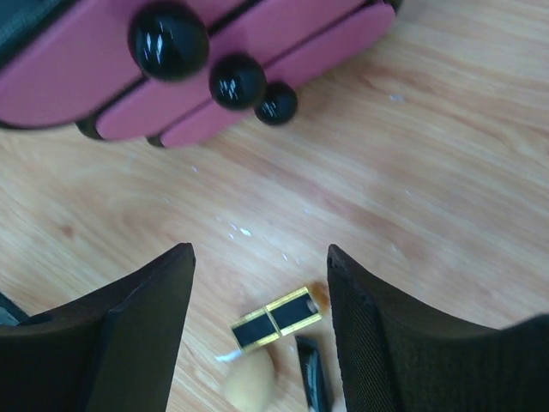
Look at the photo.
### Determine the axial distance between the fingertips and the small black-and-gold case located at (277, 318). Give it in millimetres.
Looks like 31 mm.

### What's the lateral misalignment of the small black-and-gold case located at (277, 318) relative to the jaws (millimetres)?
Estimate: 11 mm right.

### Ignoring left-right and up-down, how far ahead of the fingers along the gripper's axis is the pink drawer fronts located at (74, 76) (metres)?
Around 0.062 m forward.

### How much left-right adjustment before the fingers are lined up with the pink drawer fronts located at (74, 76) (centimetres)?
Approximately 7.9 cm left.

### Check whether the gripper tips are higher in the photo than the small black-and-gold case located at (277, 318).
Yes.

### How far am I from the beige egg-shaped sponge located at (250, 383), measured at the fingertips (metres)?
Close to 0.169 m.

